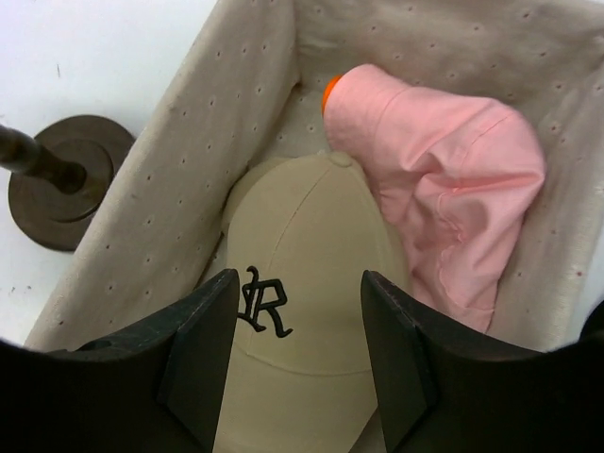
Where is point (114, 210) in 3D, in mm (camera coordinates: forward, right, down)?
(215, -108, -8)

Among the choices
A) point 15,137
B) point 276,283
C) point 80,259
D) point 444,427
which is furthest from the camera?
point 15,137

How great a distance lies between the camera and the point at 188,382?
0.088 metres

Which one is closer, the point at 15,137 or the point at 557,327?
the point at 557,327

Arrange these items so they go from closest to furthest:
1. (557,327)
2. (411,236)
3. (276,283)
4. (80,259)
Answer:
(557,327)
(80,259)
(276,283)
(411,236)

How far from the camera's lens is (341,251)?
0.243m

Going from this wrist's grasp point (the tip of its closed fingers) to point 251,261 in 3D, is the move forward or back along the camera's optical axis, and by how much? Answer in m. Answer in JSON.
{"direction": "forward", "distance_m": 0.103}

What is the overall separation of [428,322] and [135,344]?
6.6 cm

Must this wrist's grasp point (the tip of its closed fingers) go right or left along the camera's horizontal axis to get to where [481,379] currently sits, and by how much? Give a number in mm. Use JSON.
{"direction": "right", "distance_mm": 27}

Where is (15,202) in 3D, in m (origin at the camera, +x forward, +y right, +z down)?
(0.394, -0.305, -0.024)

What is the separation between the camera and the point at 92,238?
210 mm

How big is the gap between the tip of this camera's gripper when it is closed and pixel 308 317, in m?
0.102

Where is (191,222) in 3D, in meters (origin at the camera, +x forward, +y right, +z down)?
(0.298, -0.087, -0.002)

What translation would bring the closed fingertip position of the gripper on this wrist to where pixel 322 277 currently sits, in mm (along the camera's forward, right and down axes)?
(91, 17, 15)

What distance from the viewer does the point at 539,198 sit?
231 millimetres

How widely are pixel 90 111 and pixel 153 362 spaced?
1.492ft

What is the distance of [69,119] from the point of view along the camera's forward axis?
0.410 metres

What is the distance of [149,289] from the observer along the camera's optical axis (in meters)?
0.279

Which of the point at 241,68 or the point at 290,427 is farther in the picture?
the point at 241,68

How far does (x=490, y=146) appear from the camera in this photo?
0.762 ft

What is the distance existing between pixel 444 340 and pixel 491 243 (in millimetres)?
165

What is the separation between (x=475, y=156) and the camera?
23.4cm

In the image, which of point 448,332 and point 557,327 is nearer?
point 448,332

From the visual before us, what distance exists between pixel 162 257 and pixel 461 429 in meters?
0.253

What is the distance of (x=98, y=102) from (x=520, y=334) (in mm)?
473

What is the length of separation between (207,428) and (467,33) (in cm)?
28.6

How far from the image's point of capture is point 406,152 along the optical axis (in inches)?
10.63
